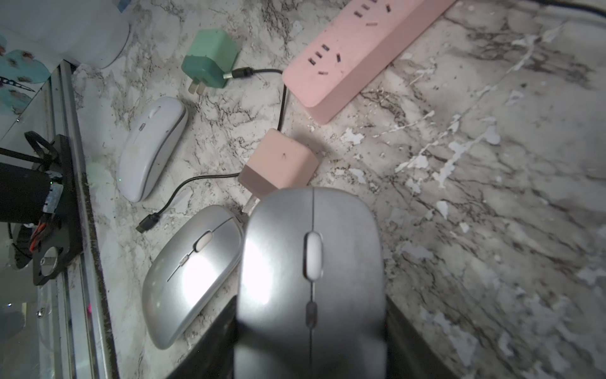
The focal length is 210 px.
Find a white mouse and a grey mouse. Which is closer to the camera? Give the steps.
White mouse: at (150, 147), depth ~ 20.7 cm
Grey mouse: at (311, 255), depth ~ 7.5 cm
Depths: 7.5 < 20.7
Closer to the camera: grey mouse
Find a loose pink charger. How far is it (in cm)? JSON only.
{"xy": [278, 164], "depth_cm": 14.3}
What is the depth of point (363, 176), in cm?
14.6
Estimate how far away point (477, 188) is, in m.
0.120
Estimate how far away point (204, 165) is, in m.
0.206
